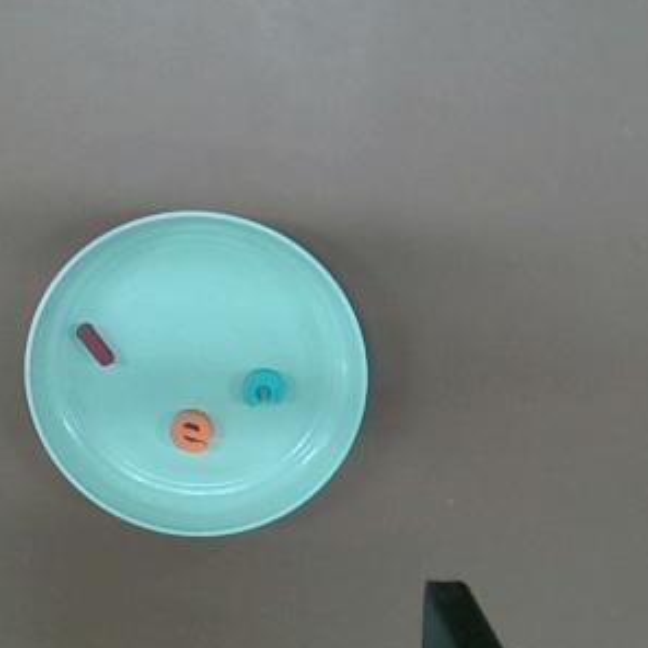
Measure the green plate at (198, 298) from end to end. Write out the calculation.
Real size ≈ 19.7 cm
Edges: (25, 374), (366, 374)
Apparent size = 366 - 25 = 341 px
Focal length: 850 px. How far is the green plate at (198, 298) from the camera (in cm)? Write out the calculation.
Depth = focal length · real size / apparent size = 850 · 19.7 / 341 = 49.1 cm
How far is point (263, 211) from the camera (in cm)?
49.3
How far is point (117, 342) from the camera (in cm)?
50.8
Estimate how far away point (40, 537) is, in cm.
54.3
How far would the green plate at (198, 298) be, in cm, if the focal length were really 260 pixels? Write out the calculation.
Depth = focal length · real size / apparent size = 260 · 19.7 / 341 = 15.0 cm
